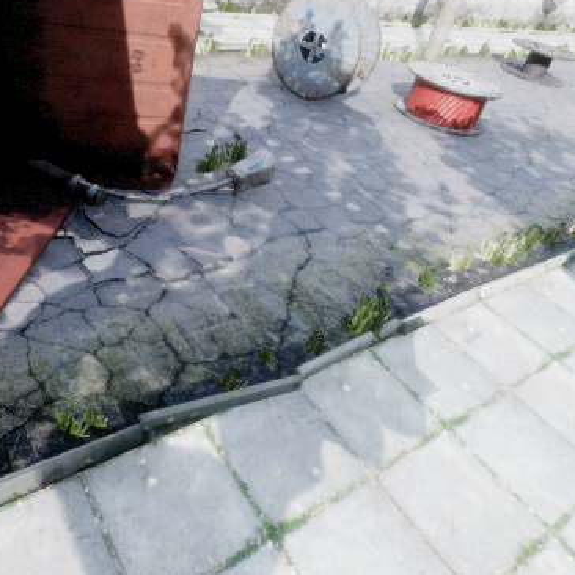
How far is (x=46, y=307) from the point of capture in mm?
4492

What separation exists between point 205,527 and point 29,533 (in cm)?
114

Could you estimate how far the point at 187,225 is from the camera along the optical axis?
6105 mm

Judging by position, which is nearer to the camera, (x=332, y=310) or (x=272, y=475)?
(x=272, y=475)

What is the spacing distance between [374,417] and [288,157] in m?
4.96

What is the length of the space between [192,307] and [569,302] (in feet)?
16.4

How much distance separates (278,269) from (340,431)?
6.97 feet

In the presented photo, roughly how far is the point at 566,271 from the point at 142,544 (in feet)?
22.5

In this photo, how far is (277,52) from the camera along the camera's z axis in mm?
10633

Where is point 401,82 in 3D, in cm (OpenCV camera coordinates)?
(294, -552, 1364)

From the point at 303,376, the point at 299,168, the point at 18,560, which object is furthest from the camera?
the point at 299,168

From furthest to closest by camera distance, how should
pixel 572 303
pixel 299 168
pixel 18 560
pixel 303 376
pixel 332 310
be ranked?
pixel 299 168, pixel 572 303, pixel 332 310, pixel 303 376, pixel 18 560

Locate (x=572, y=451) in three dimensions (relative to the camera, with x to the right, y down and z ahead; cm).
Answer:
(251, 145, 509)

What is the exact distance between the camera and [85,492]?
11.2 feet

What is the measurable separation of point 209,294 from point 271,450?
5.95 feet

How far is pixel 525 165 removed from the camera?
1081cm

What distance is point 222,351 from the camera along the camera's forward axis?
4738 millimetres

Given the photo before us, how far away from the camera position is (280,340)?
5.07 m

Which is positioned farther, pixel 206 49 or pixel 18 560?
pixel 206 49

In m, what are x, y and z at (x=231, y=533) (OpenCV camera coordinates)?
(-0.41, 1.67, 3.54)

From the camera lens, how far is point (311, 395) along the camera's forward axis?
15.3 ft

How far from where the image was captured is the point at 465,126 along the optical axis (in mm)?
11492

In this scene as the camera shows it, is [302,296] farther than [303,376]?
Yes
